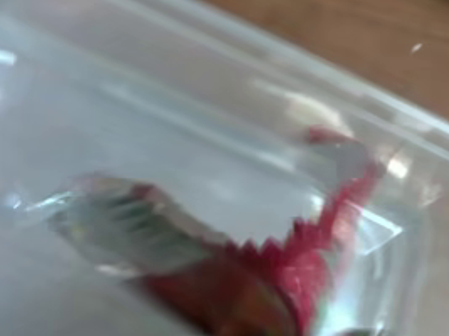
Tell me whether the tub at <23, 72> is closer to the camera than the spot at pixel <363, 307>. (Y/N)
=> N.
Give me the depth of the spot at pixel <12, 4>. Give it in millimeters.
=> 311 mm.
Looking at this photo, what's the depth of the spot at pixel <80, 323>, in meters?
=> 0.285 m.
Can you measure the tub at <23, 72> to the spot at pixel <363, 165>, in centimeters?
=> 20.3 cm.
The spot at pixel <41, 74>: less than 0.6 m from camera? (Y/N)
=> Y.
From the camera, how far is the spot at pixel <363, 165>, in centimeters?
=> 27.6 cm.
